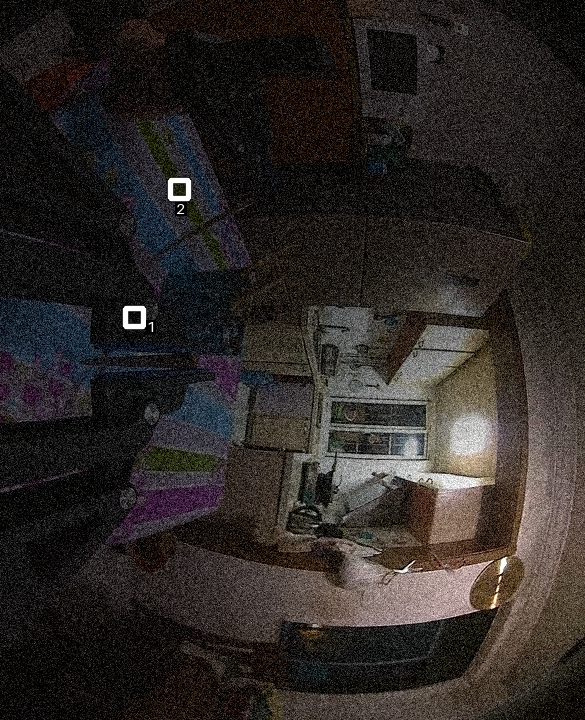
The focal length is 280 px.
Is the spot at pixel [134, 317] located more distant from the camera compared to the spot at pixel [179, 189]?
nope
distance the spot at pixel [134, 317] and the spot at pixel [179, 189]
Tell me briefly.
They're about 496 mm apart.
